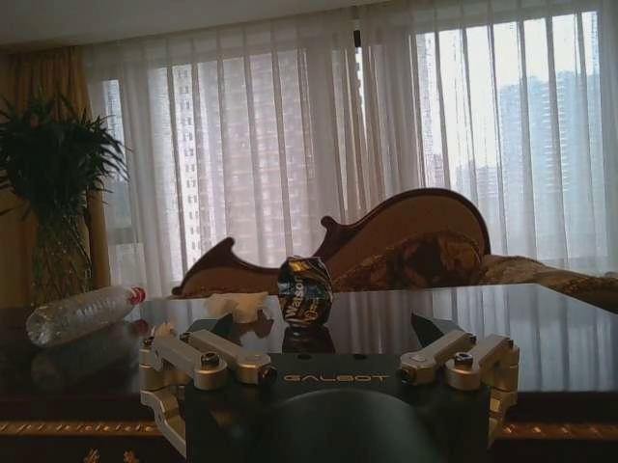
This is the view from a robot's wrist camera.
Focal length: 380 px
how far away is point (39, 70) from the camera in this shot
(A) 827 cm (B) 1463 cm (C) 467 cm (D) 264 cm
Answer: (D) 264 cm
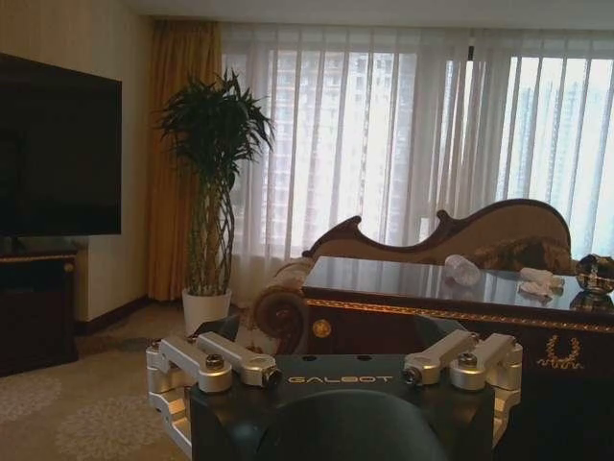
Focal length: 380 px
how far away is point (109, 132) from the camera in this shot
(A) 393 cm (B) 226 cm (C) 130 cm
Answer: (B) 226 cm
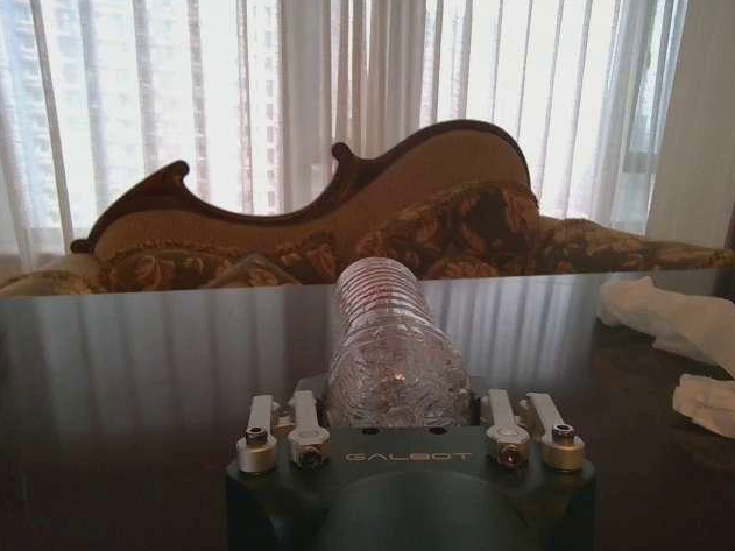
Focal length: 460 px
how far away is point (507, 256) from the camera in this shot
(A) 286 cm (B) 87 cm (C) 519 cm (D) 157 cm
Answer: (D) 157 cm
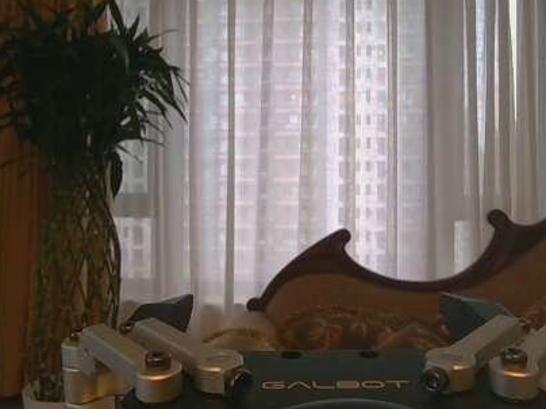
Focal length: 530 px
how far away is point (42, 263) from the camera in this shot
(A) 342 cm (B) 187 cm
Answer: (B) 187 cm
